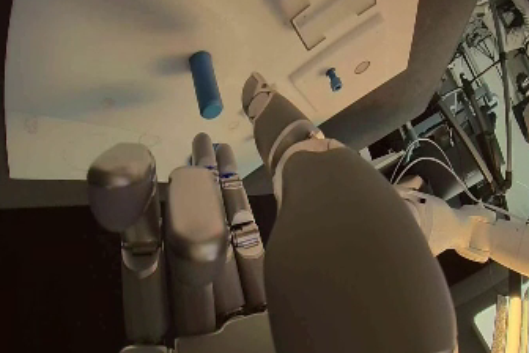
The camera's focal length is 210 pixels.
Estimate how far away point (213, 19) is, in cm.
12.4
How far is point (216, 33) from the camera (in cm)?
13.5
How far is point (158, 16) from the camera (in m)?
0.102
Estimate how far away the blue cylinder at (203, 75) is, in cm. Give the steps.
Real size ≈ 4.2 cm
Edge pixels: (198, 53), (213, 117)
Size in pixels = sqrt((213 - 198)^2 + (117 - 53)^2) = 66 px
Depth = focal length * real size / size in pixels = 210 * 4.2 / 66 = 13.4 cm
